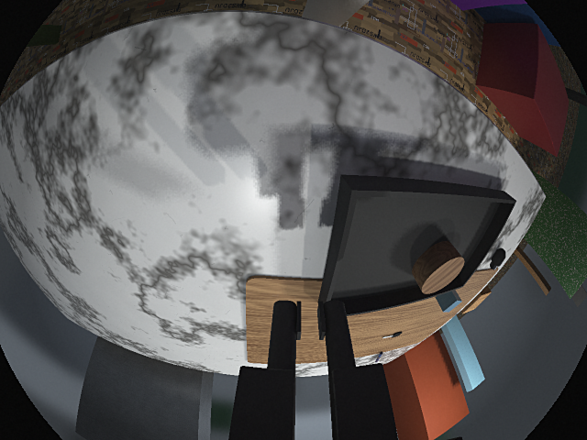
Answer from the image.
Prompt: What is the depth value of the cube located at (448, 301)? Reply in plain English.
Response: 0.209 meters, roughly.

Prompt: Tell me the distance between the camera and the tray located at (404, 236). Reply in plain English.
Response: Its depth is about 0.144 meters.

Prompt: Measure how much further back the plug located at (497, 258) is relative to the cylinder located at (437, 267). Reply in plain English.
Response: Looks like 0.049 meters.

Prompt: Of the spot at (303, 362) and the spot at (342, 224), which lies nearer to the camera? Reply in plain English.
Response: The spot at (342, 224).

